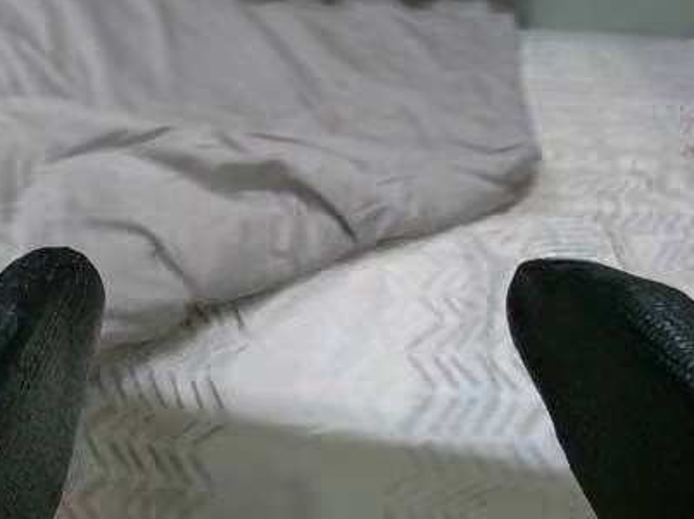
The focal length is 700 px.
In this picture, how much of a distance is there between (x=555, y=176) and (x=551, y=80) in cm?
31.0

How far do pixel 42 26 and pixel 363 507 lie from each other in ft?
2.700

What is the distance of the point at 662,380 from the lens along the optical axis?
0.243ft

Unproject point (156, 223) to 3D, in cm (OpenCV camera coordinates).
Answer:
(-14.8, -2.8, 53.3)

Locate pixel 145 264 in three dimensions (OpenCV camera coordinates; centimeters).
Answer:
(-14.5, 0.4, 49.6)

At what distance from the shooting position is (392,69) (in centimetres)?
98.0

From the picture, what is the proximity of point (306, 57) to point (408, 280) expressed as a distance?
496 mm

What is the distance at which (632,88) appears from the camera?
3.427 ft

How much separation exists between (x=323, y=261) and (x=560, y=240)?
0.243 meters

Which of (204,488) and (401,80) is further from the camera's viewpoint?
(401,80)

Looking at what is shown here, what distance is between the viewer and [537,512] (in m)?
0.517

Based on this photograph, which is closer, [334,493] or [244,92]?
[334,493]

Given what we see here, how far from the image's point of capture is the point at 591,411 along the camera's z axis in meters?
0.088

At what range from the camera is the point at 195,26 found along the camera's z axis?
3.417ft

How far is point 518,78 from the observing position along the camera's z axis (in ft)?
3.295

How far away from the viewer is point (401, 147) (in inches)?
31.28

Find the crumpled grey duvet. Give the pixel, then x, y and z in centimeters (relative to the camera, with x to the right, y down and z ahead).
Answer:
(214,175), at (-11.7, -7.4, 61.0)

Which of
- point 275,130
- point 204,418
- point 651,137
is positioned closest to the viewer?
point 204,418
